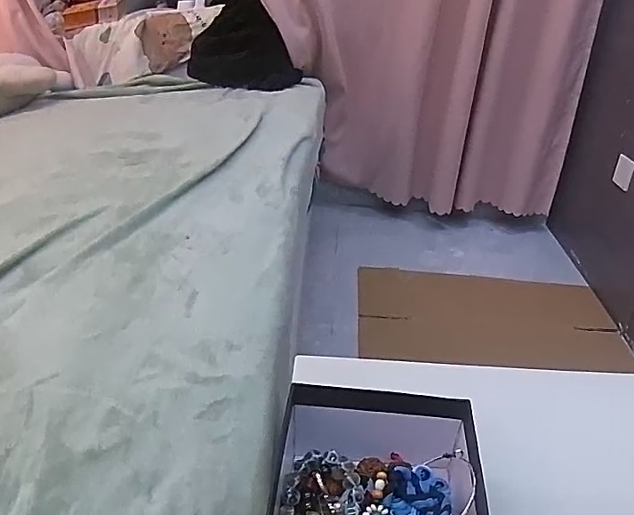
1. How far off is the spot at pixel (426, 94) from whoever took this picture? (Unit: meters) Format: JSON
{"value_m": 1.61}
2. How far off is the spot at pixel (439, 206) from whoever took this picture? (Unit: meters) Format: JSON
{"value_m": 1.74}
3. How far off is the spot at pixel (134, 44) from whoever took this picture? (Unit: meters) Format: JSON
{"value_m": 1.64}
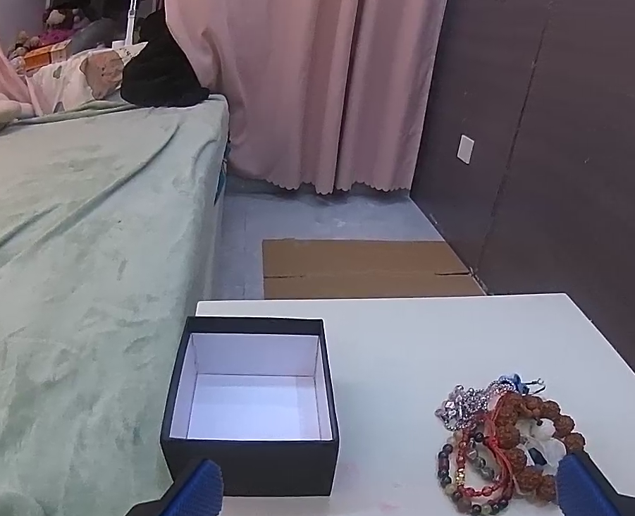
4. How far off is the spot at pixel (20, 292) from whoever took this picture? (Unit: meters) Format: JSON
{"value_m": 0.43}
5. How far off is the spot at pixel (364, 73) from whoever took this picture? (Unit: meters) Format: JSON
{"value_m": 1.57}
6. How far off is the spot at pixel (402, 110) from whoever took this picture? (Unit: meters) Format: JSON
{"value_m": 1.65}
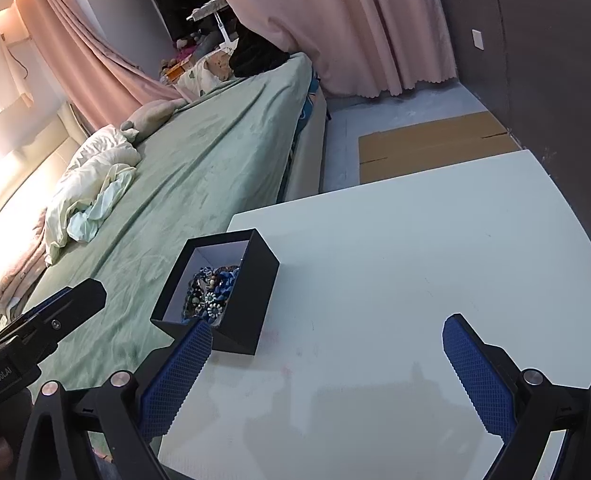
7. How far off is the spot at pixel (340, 231) from whoever took this picture? (Unit: meters) Format: JSON
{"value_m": 0.33}
8. How far off is the spot at pixel (251, 278) from whoever took this picture? (Unit: meters) Format: JSON
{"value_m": 0.28}
9. How far off is the spot at pixel (437, 278) from whoever took this picture? (Unit: meters) Format: JSON
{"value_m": 0.24}
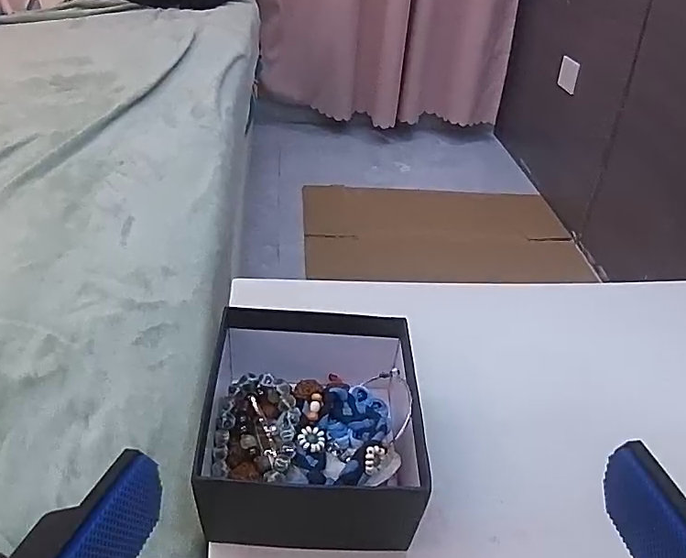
10. How far off is the spot at pixel (159, 171) from whoever took this picture? (Unit: meters) Format: JSON
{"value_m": 0.57}
11. How far off is the spot at pixel (329, 158) from whoever took this picture? (Unit: meters) Format: JSON
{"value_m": 1.63}
12. How far off is the spot at pixel (628, 428) from whoever took this picture? (Unit: meters) Format: JSON
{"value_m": 0.33}
